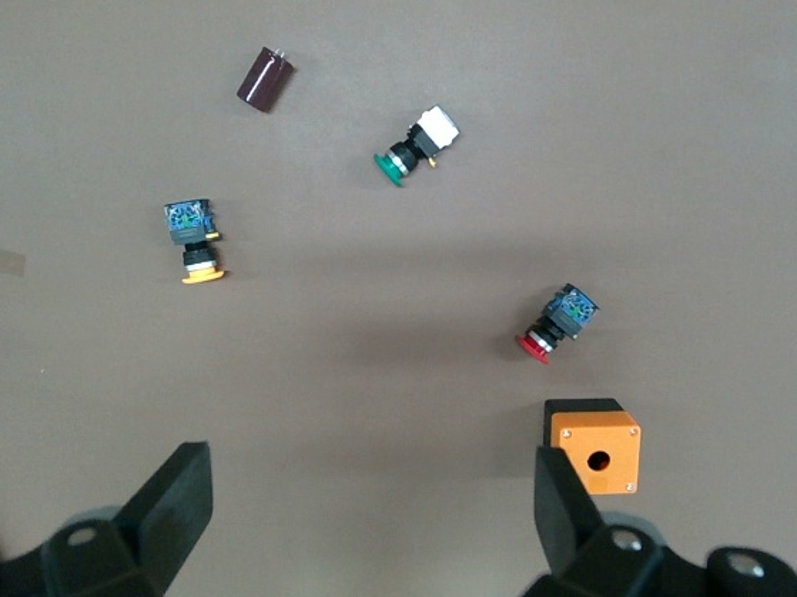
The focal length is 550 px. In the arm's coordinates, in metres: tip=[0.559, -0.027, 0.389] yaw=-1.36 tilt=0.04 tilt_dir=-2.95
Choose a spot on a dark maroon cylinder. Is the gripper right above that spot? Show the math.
Dark maroon cylinder: at (270, 73)
Going straight down, the gripper lands at: (399, 258)
Offset right in the picture ≈ -0.114 m
Offset up in the picture ≈ 0.175 m
Picture right, in the arm's axes = (cos(yaw), sin(yaw)) = (cos(-1.36), sin(-1.36)) = (0.209, -0.978)
Picture up, in the arm's axes = (-sin(yaw), cos(yaw)) = (0.978, 0.209)
Move = offset right × picture right + offset up × picture up = -0.114 × (0.209, -0.978) + 0.175 × (0.978, 0.209) = (0.147, 0.148) m
Goal = tip + move = (0.559, -0.027) + (0.147, 0.148) = (0.706, 0.121) m
Distance to move = √(0.147² + 0.148²) = 0.209 m
Lined up (within 0.02 m)? 0.209 ≥ 0.02, so no
